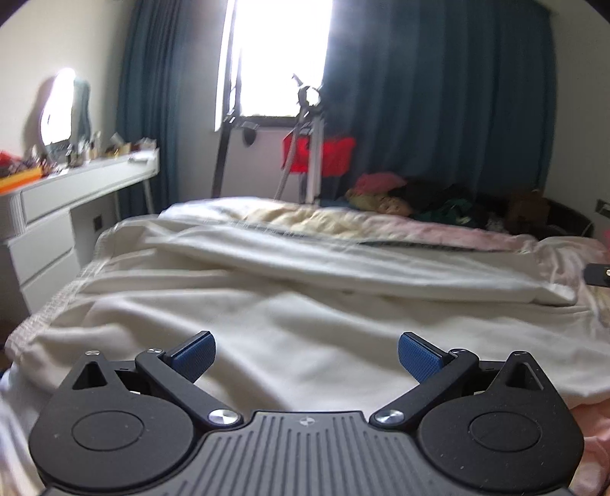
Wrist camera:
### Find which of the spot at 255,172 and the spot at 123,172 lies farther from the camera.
the spot at 255,172

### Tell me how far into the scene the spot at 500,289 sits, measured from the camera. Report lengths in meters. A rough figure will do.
~0.4 m

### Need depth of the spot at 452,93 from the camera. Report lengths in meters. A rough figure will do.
~1.4 m

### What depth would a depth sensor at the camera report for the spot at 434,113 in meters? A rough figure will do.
~1.4 m

